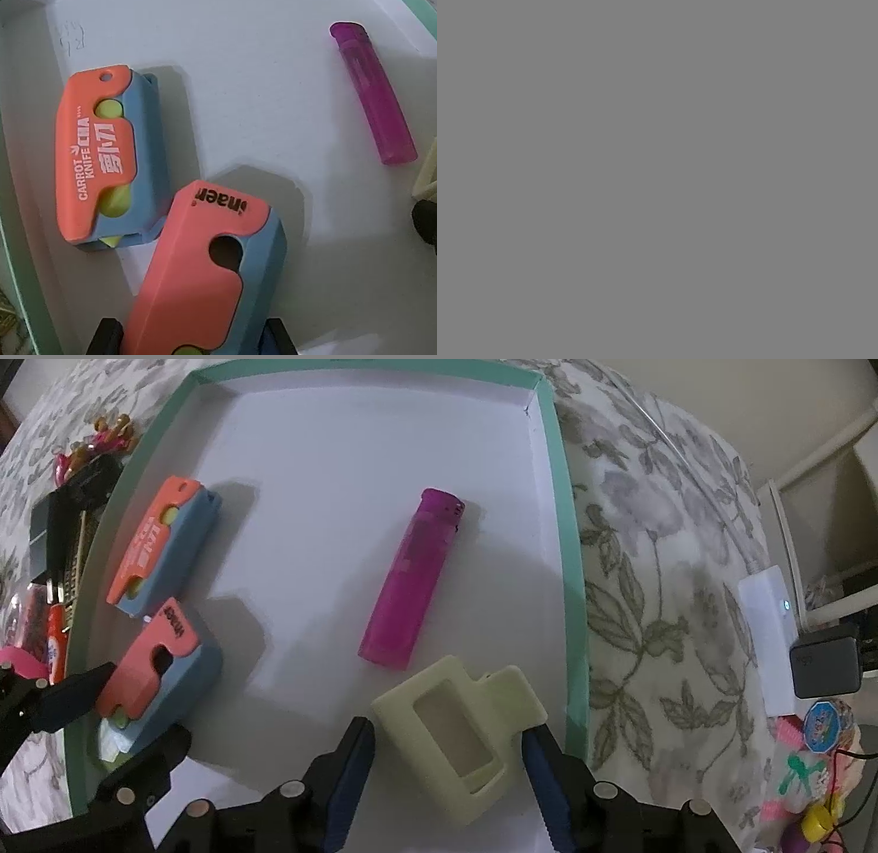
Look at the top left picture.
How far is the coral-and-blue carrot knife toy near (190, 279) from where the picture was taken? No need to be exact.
Roughly 102 mm.
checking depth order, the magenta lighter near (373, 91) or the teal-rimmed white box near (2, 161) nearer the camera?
The teal-rimmed white box.
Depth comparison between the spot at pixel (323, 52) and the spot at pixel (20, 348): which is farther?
The spot at pixel (323, 52).
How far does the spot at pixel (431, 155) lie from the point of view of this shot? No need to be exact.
Roughly 140 mm.
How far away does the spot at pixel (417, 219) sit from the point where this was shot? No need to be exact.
Roughly 137 mm.
